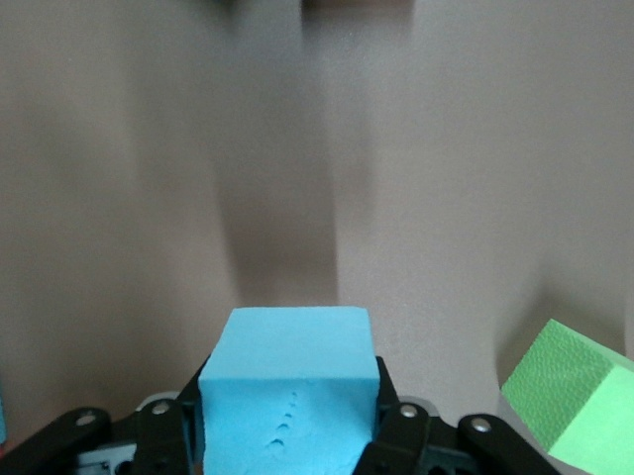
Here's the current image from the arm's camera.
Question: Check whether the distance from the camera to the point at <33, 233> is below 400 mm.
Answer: Yes

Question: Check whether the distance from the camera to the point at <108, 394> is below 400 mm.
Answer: Yes

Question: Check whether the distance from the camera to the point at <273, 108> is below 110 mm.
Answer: No

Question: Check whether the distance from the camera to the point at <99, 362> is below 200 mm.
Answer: No

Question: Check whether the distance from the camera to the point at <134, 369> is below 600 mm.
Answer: Yes

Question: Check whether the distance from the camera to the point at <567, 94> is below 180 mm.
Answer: No

